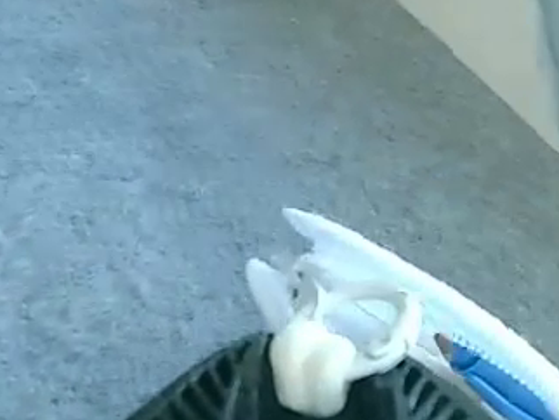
Identify the one closer to the camera: point (459,42) or point (266,412).
[a] point (266,412)
[b] point (459,42)
Answer: a
How much distance separates the camera from point (493,283)?
[a] 97.0 cm
[b] 60.5 cm
[c] 37.7 cm
Answer: c
What is the Euclidean distance between point (212,98) and point (493,283)?
[a] 17.3 cm
[b] 27.6 cm
Answer: a
Report the depth value at point (85,353).
[a] 6.2 cm
[b] 26.0 cm
[c] 12.7 cm
Answer: b
Determine the distance from point (39,174) to point (459,42).
[a] 83.7 cm
[b] 7.9 cm
[c] 38.1 cm
[d] 17.3 cm
Answer: c
From the camera's point of view, is point (39,174) or point (136,11) farther away?
[a] point (136,11)
[b] point (39,174)
Answer: a
does point (212,98) sit further than 50 cm away from the lens
[a] Yes
[b] No
Answer: b
Taking depth into account, what's the distance between point (85,353) and point (266,412)?
[a] 15.7 cm
[b] 9.4 cm
[c] 43.5 cm
[d] 26.1 cm
Answer: a
